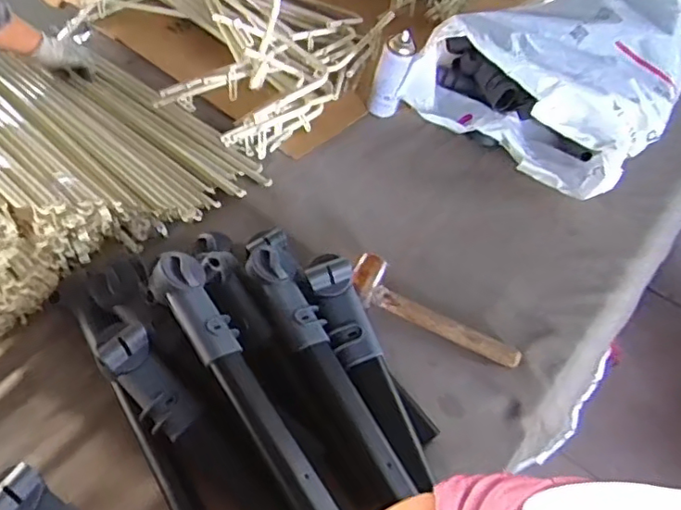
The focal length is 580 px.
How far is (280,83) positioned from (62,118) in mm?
436

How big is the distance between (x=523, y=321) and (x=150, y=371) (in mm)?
544

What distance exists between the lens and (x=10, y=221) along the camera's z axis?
0.731 metres

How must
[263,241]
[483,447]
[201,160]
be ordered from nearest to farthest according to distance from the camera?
[483,447]
[263,241]
[201,160]

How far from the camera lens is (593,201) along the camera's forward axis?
1120mm

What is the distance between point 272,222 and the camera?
965 millimetres

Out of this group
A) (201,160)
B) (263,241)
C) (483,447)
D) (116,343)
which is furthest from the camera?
(201,160)

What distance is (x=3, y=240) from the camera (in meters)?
0.718

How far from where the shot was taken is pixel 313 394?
2.392ft

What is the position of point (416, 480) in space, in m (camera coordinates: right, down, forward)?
(0.085, 0.262, 0.709)

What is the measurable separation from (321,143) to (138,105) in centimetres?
38.6

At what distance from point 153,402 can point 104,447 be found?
11.5 cm

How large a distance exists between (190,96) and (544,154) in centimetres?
69.7

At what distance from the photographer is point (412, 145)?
1203 mm

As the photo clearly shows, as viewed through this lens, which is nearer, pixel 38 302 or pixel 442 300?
pixel 38 302

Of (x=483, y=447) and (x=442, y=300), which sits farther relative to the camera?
(x=442, y=300)

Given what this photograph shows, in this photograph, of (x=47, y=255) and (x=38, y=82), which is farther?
(x=38, y=82)

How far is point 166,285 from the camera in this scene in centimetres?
74.2

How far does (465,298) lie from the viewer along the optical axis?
938mm

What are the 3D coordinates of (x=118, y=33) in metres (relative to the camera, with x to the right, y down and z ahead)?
(-0.540, -0.538, 1.317)

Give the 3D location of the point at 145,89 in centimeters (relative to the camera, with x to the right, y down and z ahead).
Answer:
(-41.2, -35.1, 116.3)

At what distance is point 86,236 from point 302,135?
0.456 m

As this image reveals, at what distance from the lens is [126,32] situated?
1.317 meters
